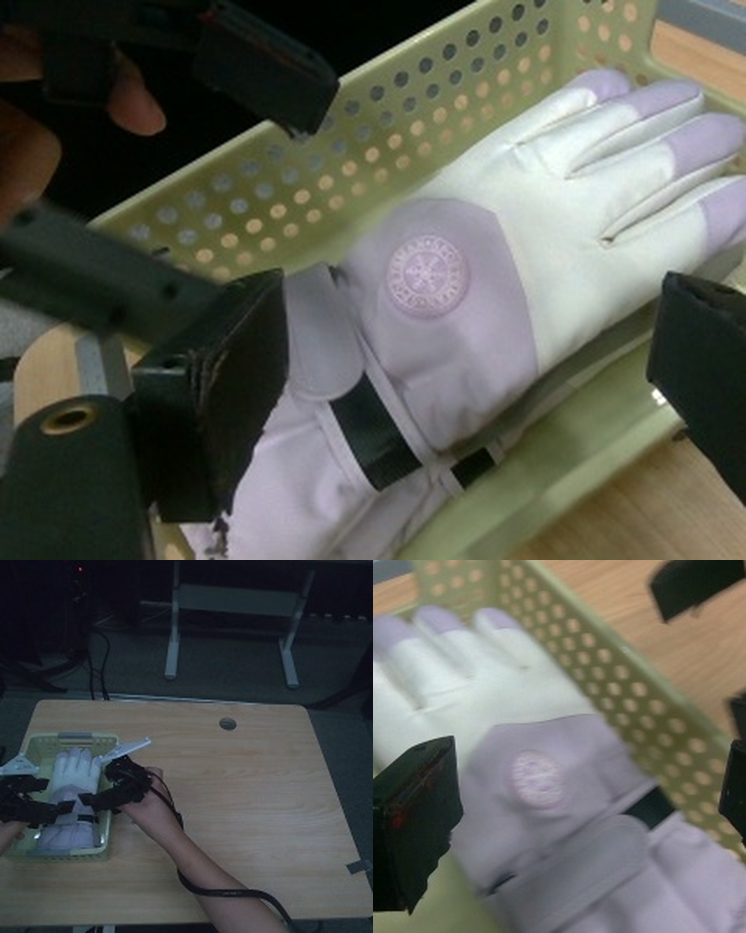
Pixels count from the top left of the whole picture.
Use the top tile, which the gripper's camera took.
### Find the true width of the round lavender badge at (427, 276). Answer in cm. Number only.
2.8

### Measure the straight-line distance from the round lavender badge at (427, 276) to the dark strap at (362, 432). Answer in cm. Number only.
5.7

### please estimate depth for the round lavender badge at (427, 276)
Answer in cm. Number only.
17.9

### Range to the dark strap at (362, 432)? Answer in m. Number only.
0.158

